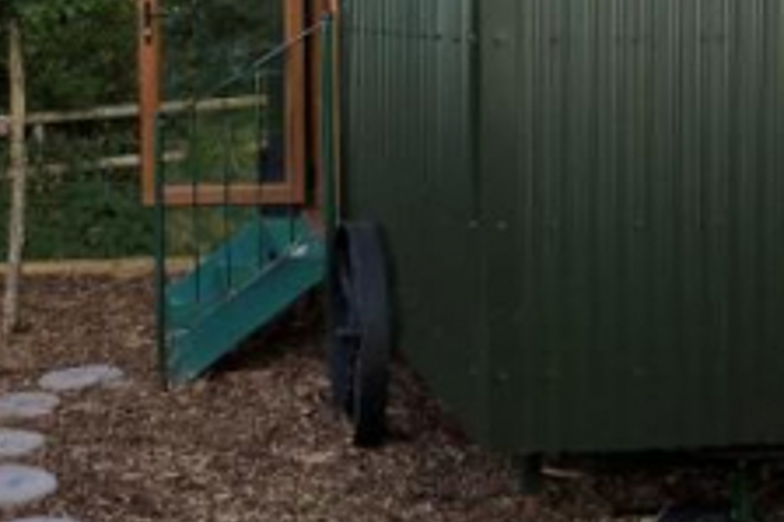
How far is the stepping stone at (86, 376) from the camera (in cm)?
577.0
